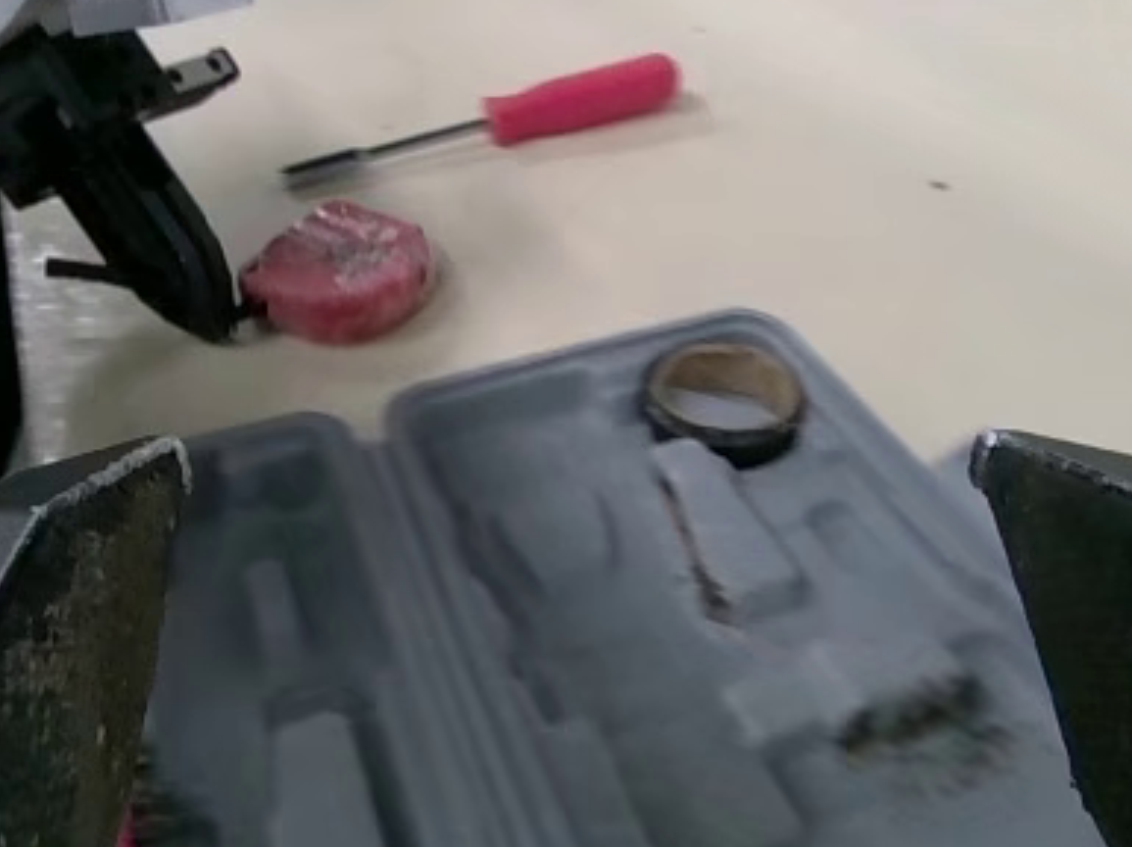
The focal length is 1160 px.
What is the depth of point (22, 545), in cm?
6.9
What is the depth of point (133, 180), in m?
0.35
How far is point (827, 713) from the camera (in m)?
0.23
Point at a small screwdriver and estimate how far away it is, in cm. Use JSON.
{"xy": [636, 86], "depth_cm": 47.9}
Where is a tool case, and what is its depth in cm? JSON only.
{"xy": [618, 769], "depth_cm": 22.6}
